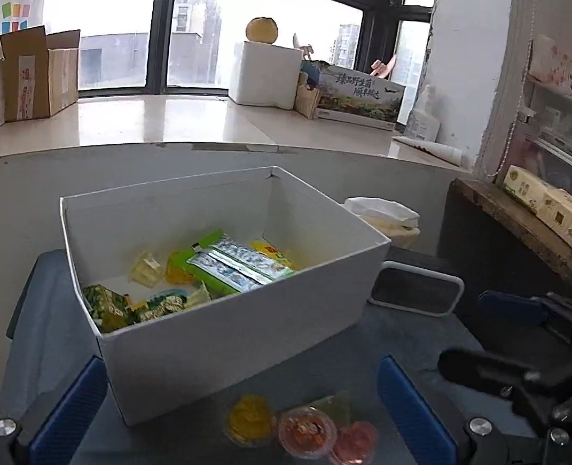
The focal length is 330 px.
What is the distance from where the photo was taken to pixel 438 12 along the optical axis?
74.7 centimetres

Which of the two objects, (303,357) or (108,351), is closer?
(108,351)

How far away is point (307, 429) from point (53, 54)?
80.1cm

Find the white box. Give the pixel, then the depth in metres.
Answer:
[229,319], 0.223 metres

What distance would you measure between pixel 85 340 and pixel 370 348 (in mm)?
317

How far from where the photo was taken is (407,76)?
967 mm

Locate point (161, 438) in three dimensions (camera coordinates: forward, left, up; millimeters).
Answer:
(216, 98, -169)

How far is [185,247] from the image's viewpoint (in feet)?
1.36

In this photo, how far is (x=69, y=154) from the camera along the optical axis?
396mm

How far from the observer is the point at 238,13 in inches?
34.18

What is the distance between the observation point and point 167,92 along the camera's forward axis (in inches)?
35.47

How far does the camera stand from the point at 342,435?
24.1 centimetres

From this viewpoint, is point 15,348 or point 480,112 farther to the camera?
point 480,112

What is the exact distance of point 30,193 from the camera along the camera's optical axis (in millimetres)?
390

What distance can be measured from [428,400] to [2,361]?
2.754 feet

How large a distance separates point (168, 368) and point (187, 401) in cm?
6.5

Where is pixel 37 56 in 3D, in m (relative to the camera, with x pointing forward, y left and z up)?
(0.468, 0.501, 0.393)

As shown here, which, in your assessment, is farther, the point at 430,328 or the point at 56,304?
the point at 430,328
